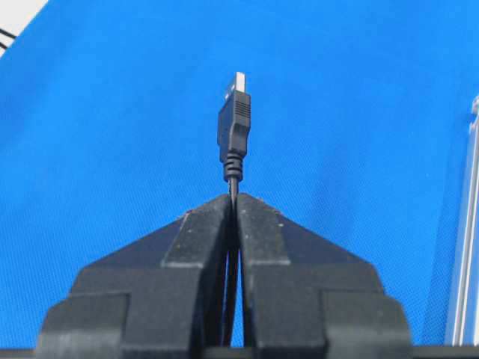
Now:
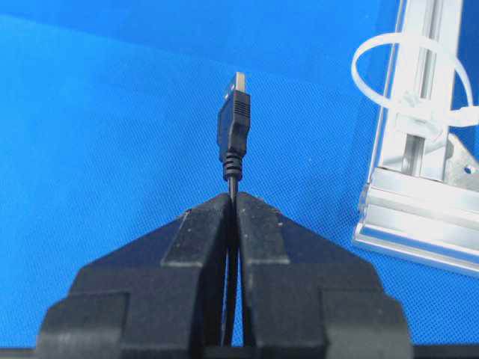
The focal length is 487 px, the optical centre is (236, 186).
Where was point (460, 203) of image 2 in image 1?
out of view
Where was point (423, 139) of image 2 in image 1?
out of view
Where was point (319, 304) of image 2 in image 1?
on the gripper
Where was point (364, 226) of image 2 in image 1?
out of view
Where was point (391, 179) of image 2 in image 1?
out of view
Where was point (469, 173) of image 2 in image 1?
out of view
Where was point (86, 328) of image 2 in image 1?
on the gripper
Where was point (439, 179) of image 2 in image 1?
out of view
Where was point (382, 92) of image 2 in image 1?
out of view
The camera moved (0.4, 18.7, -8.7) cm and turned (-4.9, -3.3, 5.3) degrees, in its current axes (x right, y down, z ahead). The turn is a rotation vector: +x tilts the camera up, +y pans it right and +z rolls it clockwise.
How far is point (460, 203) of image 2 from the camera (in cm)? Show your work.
Match in image 1: out of view, so can't triangulate
Depth by eye ≈ 20.7 cm
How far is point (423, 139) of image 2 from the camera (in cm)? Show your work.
Match in image 1: out of view, so can't triangulate
Depth by eye ≈ 22.1 cm
